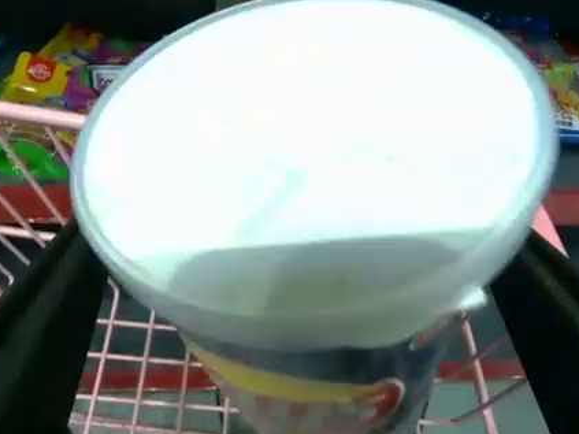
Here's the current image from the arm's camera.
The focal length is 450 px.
nearer the camera? the spot at pixel (78,8) or the spot at pixel (560,296)
(A) the spot at pixel (78,8)
(B) the spot at pixel (560,296)
Answer: B
depth of the spot at pixel (568,296)
(A) 9.5 centimeters
(B) 17.6 centimeters
Answer: A
Guess how far the spot at pixel (524,8) is from the lens.
(A) 103.1 centimeters
(B) 64.1 centimeters
Answer: B
How far is the spot at pixel (121,34) from where the picture was taken?
(A) 58.9 centimeters
(B) 109.8 centimeters
Answer: A
Estimate the true distance between the spot at pixel (568,296) and the spot at pixel (524,8).
(A) 124.9 centimeters
(B) 67.9 centimeters
Answer: B
